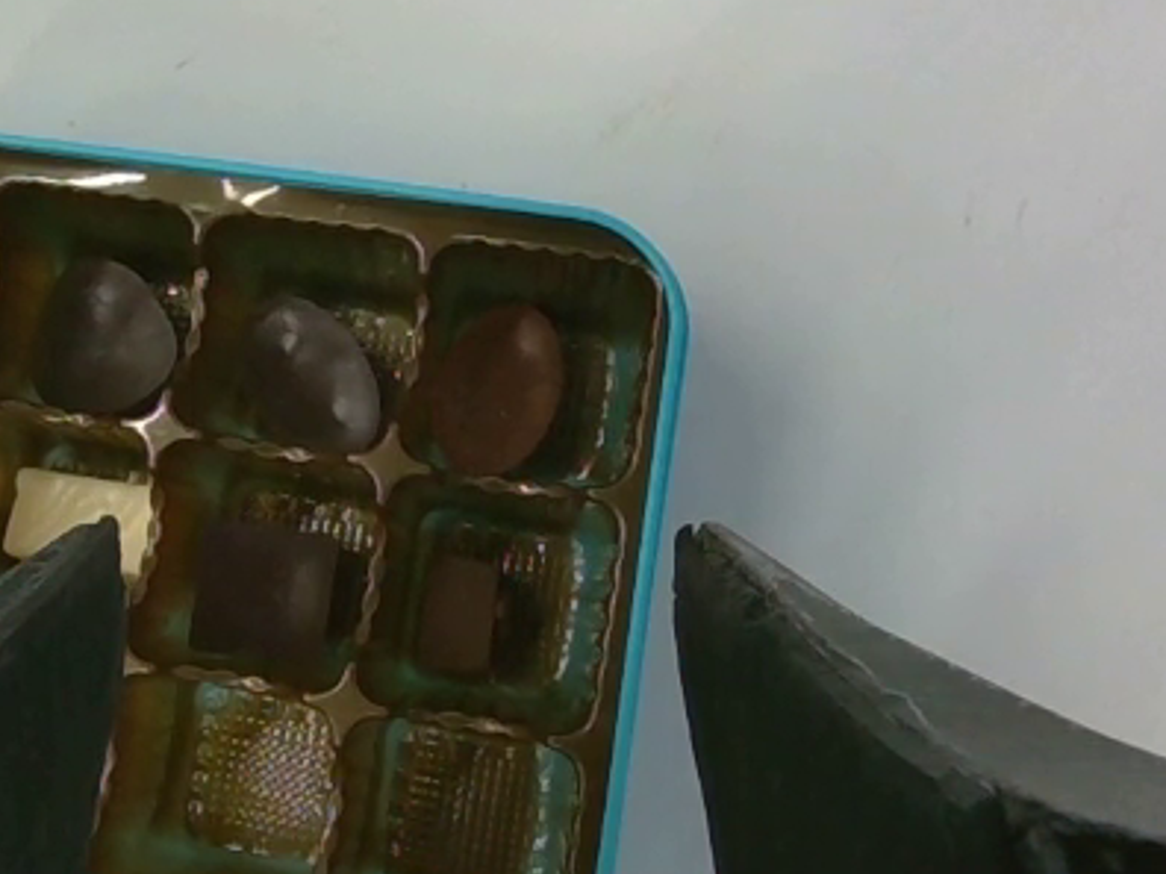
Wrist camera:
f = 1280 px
Is the chocolate near x=107, y=357 under 40 mm wide? Return a boolean.
Answer: True
Does the chocolate near x=107, y=357 have to shift right or left so it's in the horizontal middle of the photo?
Answer: Right
